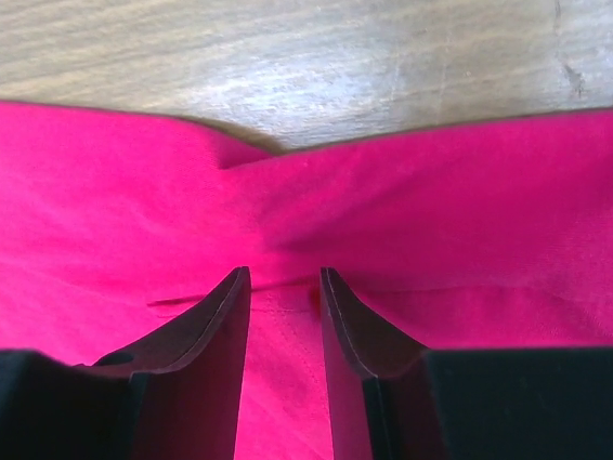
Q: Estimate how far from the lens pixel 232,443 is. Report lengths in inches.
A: 4.4 inches
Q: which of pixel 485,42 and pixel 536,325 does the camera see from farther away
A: Pixel 536,325
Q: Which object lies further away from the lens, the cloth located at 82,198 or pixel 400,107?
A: The cloth located at 82,198
